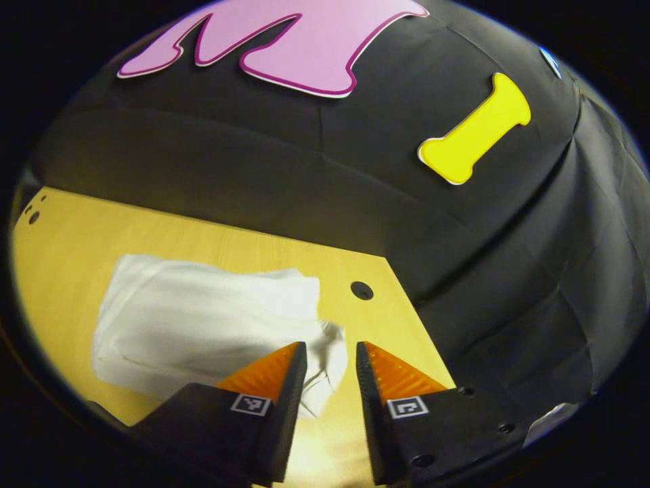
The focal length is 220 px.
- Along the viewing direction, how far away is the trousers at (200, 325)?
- 22.5cm
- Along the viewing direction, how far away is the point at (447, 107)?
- 22.8cm
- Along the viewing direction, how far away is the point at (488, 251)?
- 52.5cm
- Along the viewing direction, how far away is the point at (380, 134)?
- 26.9cm
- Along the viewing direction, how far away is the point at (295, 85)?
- 18.7cm
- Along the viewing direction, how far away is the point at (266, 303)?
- 30.2cm
